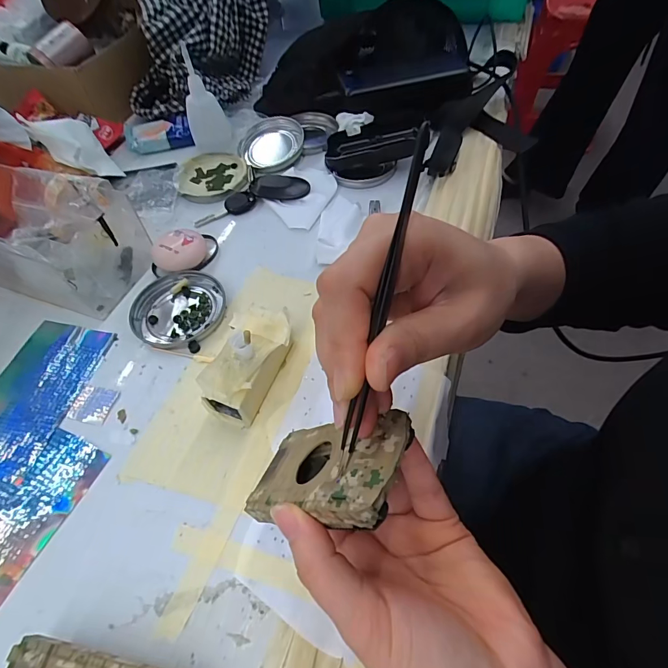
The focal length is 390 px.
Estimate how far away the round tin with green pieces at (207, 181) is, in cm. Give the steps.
Opposite edges: (176, 178), (247, 178)
Physical size ≈ 8.0 cm
Size in the image = 247 - 176 = 71 px
Depth = focal length · physical size / size in the image = 390 · 8.0 / 71 = 43.9 cm
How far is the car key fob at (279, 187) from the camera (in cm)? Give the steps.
Opposite edges: (249, 185), (310, 190)
Physical size ≈ 6.6 cm
Size in the image = √((310 - 249)² + (190 - 185)²) = 61 px
Depth = focal length · physical size / size in the image = 390 · 6.6 / 61 = 42.2 cm
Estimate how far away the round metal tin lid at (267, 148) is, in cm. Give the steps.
Opposite edges: (238, 147), (303, 147)
Physical size ≈ 7.6 cm
Size in the image = 303 - 238 = 65 px
Depth = focal length · physical size / size in the image = 390 · 7.6 / 65 = 45.6 cm
